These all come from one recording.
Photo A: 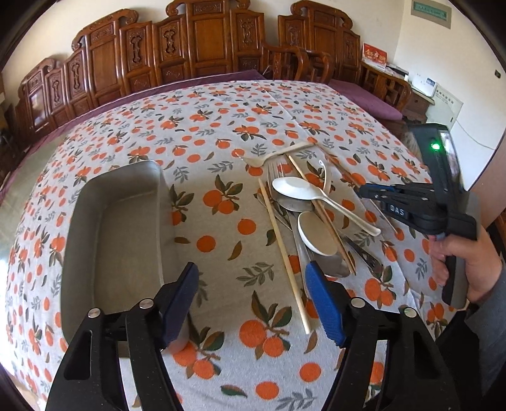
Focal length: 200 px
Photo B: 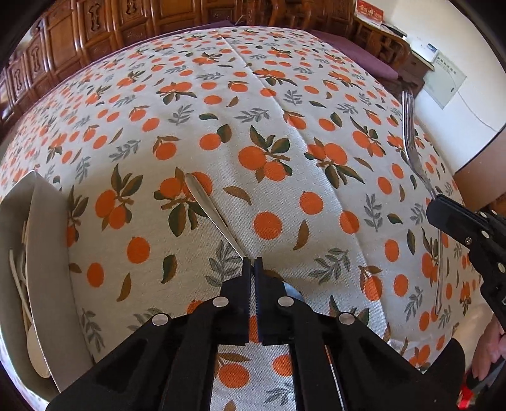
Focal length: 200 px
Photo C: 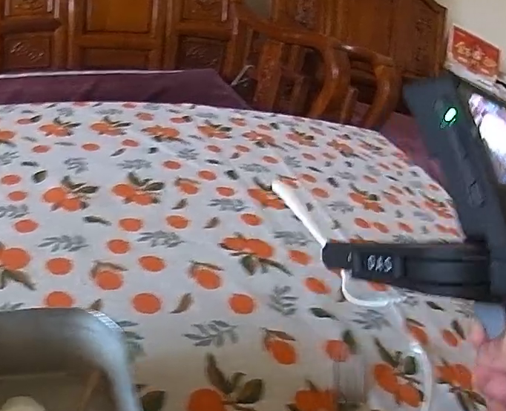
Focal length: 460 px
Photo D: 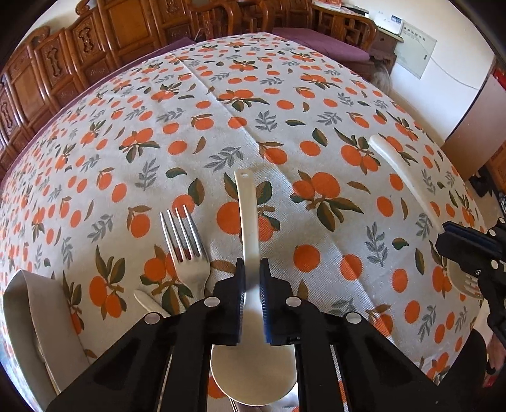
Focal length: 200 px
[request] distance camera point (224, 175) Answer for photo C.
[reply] About 513 millimetres.
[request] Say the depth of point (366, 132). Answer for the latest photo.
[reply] Depth: 196 millimetres.
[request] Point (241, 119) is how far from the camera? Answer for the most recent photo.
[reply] Maybe 199 millimetres.
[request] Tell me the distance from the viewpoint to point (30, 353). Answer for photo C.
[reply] Maybe 217 millimetres.
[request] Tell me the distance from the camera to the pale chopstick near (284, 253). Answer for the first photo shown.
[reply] Looks like 201 millimetres.
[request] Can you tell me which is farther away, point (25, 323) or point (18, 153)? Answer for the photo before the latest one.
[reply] Point (18, 153), by depth.
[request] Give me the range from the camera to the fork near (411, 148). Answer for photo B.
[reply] It's about 93 millimetres away.
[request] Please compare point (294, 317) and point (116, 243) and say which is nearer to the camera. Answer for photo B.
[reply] It's point (294, 317).
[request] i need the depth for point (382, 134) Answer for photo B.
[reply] It's 205 millimetres away.
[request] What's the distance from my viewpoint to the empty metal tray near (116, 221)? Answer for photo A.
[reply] Estimated at 213 millimetres.
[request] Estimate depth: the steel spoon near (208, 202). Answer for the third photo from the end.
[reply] 147 millimetres.
